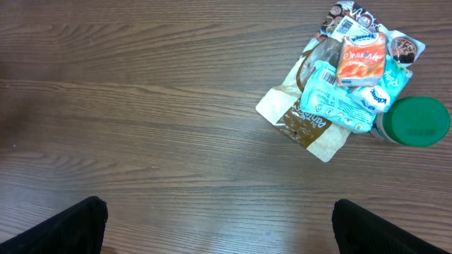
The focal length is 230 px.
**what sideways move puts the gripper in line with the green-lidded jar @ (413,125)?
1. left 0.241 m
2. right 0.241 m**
2

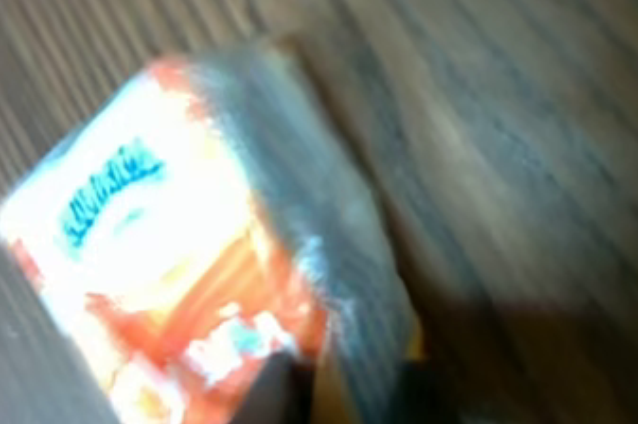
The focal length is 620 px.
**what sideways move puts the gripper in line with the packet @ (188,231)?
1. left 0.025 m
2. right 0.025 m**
1

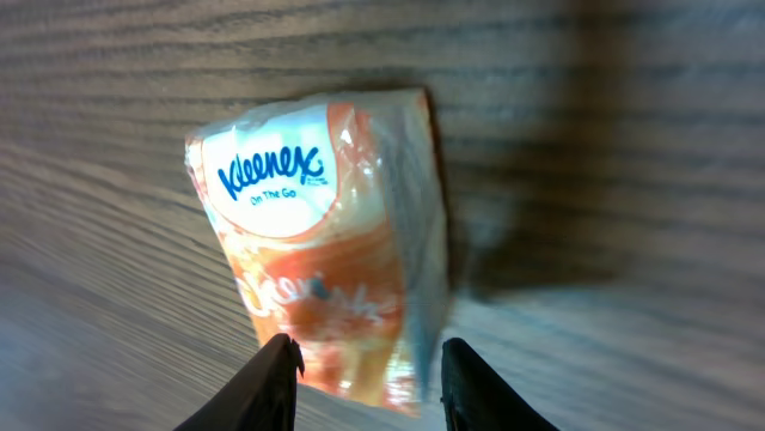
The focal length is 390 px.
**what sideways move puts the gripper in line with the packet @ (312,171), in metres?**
Left 0.012 m

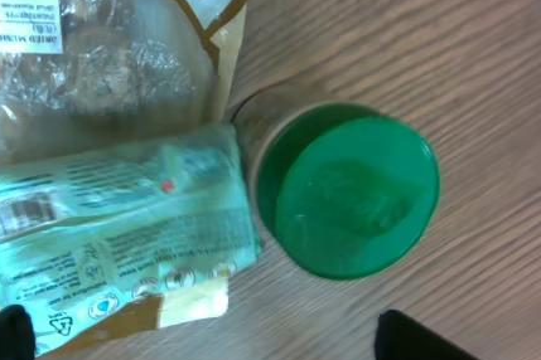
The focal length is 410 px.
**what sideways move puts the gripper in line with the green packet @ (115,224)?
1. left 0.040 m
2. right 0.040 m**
1

